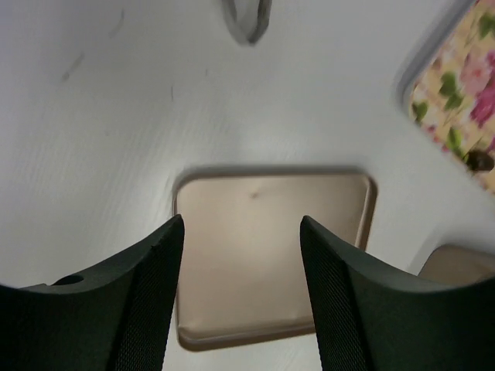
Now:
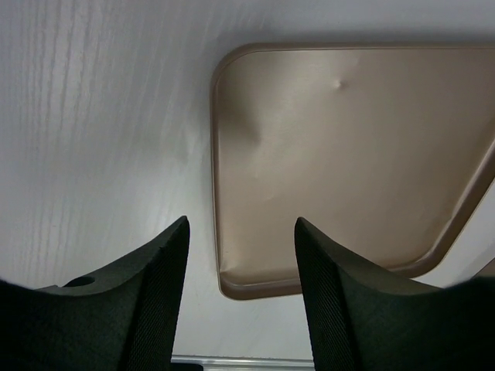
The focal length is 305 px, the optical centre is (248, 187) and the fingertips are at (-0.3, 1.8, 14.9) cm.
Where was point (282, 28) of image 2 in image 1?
[215, 166]
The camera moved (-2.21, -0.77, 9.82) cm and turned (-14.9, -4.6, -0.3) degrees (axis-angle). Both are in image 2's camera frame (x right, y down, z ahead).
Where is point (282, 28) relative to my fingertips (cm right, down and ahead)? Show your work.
In image 1: (215, 166)
Lens distortion: small
With the camera's turn undone = (215, 166) rotated by (14.9, 4.6, 0.3) degrees = (239, 83)
Shift in y = 83 - 28 = 55 px
Pixels from centre = 83 - 187 = -104 px
Depth = (focal length · move down - pixels from centre · move ahead) / shift = (305 · (-0.77) - (-104) · 9.82) / 55 = (-234.85 - (-1021.28)) / 55 = 786.43 / 55 = 14.3 cm
Right of the camera = (x - centre x) · depth / focal length = (282 - 248) · 14.3 / 305 = 1.6 cm
Down from the camera = (y - centre y) · depth / focal length = (28 - 187) · 14.3 / 305 = -7.5 cm
Offset = (right, down, depth) - fingertips = (1.6, -7.5, 14.3) - (-0.3, 1.8, 14.9) = (1.9, -9.3, -0.6) cm
Between the fingers? no
